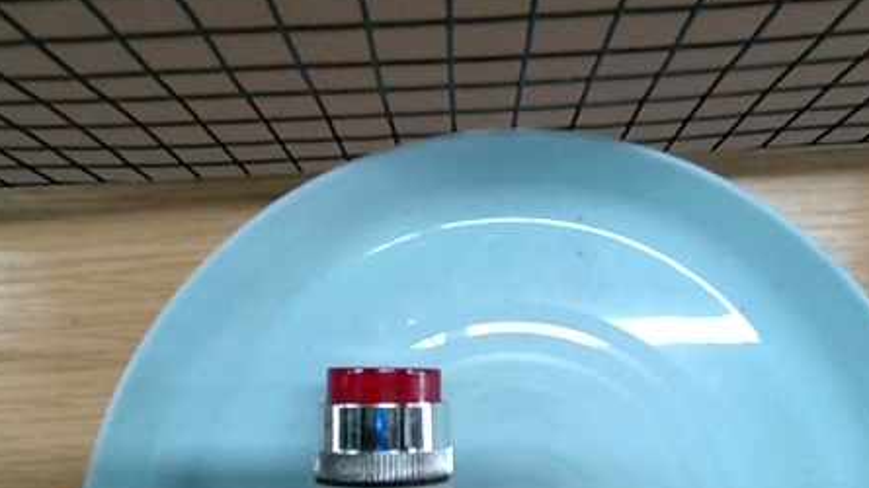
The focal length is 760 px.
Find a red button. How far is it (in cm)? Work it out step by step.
Position in the image: (350, 385)
Opposite edges: (329, 385), (440, 385)
Apparent span = 440 - 329 = 111 px
Actual span ≈ 2.1 cm
Distance from the camera = focal length × actual span / apparent span = 760 × 2.1 / 111 = 14.4 cm
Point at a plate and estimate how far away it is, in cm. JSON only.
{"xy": [705, 455], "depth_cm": 18.2}
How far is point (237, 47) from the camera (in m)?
0.166
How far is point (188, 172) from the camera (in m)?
0.201
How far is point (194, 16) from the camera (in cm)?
12.4
